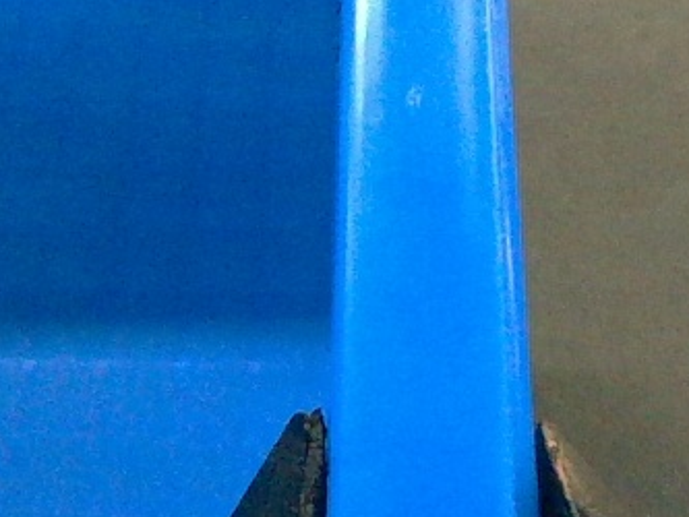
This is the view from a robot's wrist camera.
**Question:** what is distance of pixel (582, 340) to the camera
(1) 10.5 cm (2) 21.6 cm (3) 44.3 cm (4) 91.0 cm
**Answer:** (3)

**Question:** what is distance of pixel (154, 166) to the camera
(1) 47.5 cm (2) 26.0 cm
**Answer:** (2)

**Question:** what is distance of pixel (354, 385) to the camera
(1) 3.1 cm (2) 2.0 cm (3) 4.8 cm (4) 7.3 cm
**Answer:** (4)

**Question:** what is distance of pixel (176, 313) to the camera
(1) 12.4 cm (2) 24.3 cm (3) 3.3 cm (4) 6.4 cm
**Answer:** (2)

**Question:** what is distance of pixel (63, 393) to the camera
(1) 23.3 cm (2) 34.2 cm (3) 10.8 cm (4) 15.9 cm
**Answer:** (1)

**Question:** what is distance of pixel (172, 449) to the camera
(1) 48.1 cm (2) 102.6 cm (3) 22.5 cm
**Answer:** (3)

